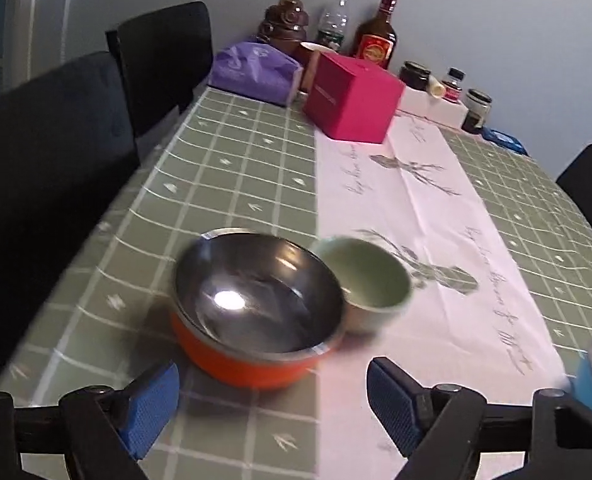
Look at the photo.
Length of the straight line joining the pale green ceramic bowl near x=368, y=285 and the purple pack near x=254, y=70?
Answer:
roughly 515 mm
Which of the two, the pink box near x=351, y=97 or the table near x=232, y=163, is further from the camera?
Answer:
The more distant is the pink box.
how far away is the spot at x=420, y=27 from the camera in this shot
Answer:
1019 mm or so.
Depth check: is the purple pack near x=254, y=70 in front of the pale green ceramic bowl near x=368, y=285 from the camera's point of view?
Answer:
No
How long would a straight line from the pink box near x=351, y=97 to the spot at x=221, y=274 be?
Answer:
approx 477 mm
